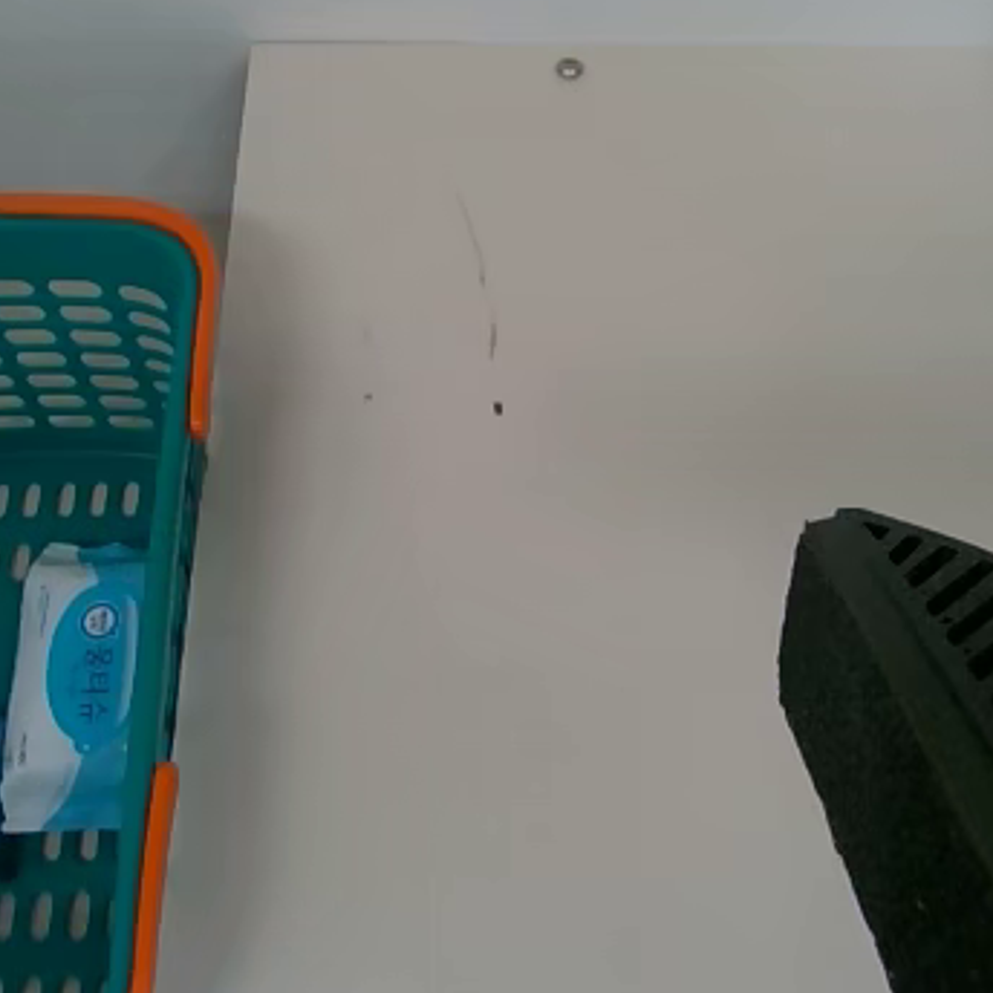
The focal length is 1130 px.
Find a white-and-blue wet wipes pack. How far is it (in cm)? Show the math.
Pixel: (82, 598)
Opposite edges: (58, 829), (85, 550)
Size in pixels = √((85 − 58)² + (829 − 550)²) = 280 px
True size ≈ 13.8 cm
Depth = focal length × true size / size in pixels = 1130 × 13.8 / 280 = 55.7 cm
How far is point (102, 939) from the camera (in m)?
0.53
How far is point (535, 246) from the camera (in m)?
0.54
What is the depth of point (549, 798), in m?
0.42
